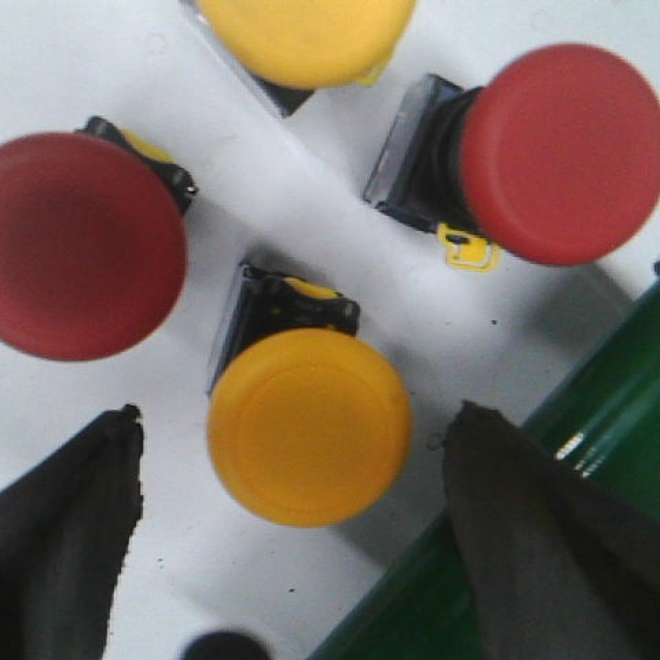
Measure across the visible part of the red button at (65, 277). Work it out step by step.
Physical size ≈ 3.7 cm
Edges: (65, 134), (65, 359)
Apparent size = 359 - 134 = 225 px
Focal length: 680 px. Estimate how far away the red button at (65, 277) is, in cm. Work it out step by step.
Distance from the camera = focal length · physical size / apparent size = 680 · 3.7 / 225 = 11.2 cm
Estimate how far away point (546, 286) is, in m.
0.21
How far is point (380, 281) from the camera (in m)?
0.20
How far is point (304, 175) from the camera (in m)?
0.19
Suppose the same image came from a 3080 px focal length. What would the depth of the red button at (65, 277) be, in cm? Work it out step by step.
Distance from the camera = focal length · physical size / apparent size = 3080 · 3.7 / 225 = 50.6 cm
